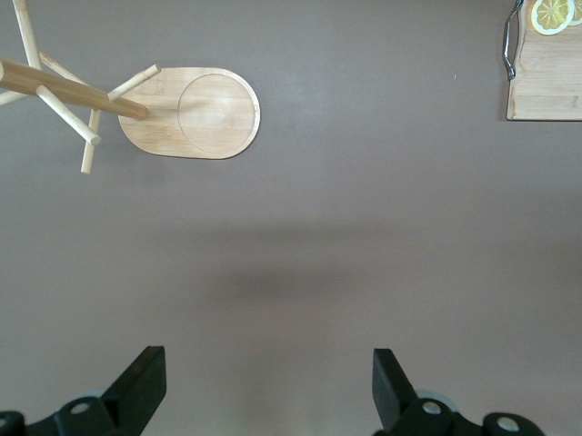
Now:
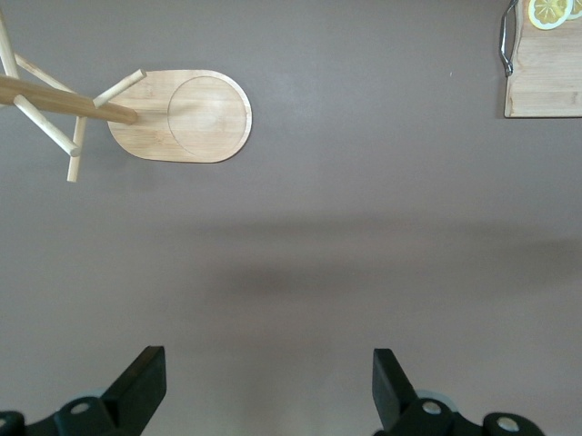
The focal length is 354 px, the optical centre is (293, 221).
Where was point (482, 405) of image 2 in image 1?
[481, 405]
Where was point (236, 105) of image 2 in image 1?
[245, 103]
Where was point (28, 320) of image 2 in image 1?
[34, 312]
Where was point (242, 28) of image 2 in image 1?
[252, 28]
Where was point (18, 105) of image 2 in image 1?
[40, 95]
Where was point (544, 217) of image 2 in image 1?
[544, 218]
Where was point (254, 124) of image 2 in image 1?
[262, 122]
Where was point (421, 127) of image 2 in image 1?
[425, 128]
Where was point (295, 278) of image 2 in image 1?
[299, 274]
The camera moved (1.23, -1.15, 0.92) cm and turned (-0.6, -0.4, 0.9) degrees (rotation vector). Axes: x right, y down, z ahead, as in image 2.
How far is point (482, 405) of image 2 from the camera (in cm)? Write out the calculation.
Same point in image 1: (481, 405)
Lens distortion: small
Corrected for the turn = (481, 405) rotated by (0.6, 0.4, -0.9) degrees = (486, 398)
Parallax in y = 398 − 405 = -7 px, too small to triangulate
Estimated depth ≈ 65.6 cm
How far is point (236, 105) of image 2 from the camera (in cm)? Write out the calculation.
Same point in image 1: (245, 103)
Lens distortion: small
Corrected for the turn = (245, 103) rotated by (0.6, 0.4, -0.9) degrees = (245, 100)
Parallax in x = 245 − 236 = 9 px, too small to triangulate
Estimated depth ≈ 53.5 cm
